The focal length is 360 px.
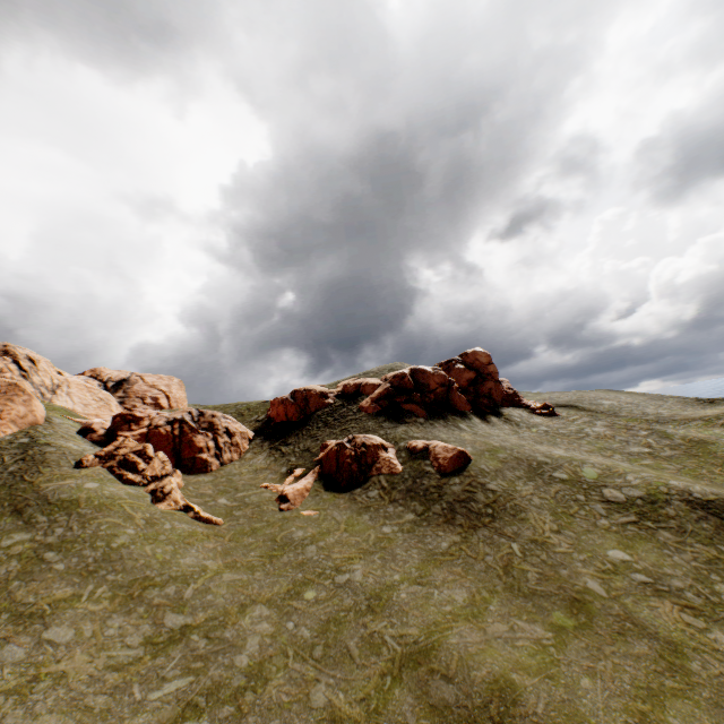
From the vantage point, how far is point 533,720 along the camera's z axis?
11.4m

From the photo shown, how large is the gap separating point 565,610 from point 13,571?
2440 centimetres

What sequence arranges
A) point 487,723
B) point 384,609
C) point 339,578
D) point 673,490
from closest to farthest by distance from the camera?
point 487,723
point 384,609
point 339,578
point 673,490

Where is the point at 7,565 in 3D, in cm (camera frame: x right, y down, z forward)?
(-1586, 908, 1619)

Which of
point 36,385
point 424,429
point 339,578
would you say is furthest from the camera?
point 36,385

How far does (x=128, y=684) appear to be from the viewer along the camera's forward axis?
41.4 ft

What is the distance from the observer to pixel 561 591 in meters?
17.0

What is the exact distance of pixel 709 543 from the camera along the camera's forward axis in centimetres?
1998

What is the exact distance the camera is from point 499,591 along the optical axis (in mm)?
17234

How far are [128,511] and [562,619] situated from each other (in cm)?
2308

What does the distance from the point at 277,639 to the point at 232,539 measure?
829 cm

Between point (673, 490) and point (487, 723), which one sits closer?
point (487, 723)

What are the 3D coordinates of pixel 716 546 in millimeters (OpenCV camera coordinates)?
(19334, 10083, 19734)

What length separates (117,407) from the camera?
54531mm

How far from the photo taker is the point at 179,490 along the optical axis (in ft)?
82.8

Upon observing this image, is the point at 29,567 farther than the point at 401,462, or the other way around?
the point at 401,462

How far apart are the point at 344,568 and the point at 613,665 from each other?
11.8m

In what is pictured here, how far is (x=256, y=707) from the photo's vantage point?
12258mm

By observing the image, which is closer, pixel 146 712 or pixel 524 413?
pixel 146 712

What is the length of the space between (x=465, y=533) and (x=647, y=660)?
29.8ft

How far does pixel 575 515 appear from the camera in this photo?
22.5m

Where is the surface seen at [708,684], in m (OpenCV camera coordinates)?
(12.20, 11.36, 12.73)

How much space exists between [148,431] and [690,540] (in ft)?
130
